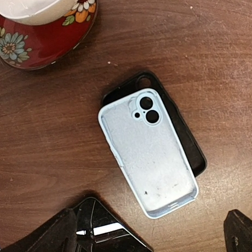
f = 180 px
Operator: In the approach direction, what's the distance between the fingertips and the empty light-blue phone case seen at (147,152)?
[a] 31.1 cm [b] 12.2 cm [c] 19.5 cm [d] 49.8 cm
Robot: [b] 12.2 cm
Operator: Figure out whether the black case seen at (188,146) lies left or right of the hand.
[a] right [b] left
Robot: [a] right
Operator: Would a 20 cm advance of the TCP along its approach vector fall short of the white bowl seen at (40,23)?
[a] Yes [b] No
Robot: [b] No
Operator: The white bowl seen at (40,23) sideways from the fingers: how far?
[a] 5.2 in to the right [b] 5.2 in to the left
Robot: [b] 5.2 in to the left
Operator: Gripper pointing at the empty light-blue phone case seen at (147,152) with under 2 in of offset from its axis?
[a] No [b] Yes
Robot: [b] Yes
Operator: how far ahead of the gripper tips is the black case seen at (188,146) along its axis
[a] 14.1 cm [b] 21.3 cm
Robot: [a] 14.1 cm
